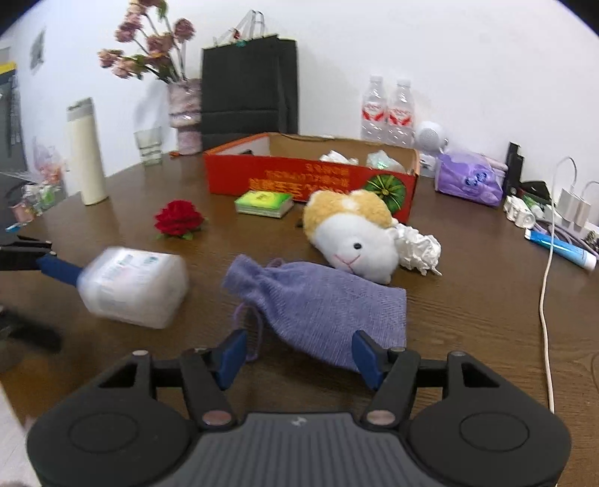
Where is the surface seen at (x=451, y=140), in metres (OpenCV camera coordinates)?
(0.377, -0.321, 0.561)

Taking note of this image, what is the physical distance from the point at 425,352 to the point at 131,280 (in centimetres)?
22.7

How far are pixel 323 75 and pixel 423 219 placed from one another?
49.4cm

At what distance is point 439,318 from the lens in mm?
214

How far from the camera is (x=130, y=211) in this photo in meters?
0.40

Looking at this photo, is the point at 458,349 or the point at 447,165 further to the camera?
the point at 447,165

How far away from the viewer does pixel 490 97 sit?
452 mm

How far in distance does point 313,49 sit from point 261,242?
1.954 ft

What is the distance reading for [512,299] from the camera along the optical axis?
0.23 metres

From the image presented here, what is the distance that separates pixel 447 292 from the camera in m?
0.24

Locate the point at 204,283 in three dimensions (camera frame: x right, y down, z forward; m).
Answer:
(-0.089, 0.012, 0.252)

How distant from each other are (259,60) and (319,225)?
535 mm

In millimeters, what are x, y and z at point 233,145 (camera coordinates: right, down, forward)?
(-122, -229, 466)

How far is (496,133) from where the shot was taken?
49.5 centimetres

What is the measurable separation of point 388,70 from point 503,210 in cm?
42.2

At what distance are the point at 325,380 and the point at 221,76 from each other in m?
0.74

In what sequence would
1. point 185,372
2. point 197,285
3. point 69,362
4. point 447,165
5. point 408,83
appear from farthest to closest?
point 408,83, point 447,165, point 197,285, point 69,362, point 185,372

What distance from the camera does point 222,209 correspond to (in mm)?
388

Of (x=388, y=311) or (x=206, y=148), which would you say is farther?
(x=206, y=148)

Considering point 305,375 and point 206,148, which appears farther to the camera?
point 206,148

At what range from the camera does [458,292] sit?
0.24 metres

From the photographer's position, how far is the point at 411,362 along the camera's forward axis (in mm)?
85

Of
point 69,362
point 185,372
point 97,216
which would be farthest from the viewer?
point 97,216
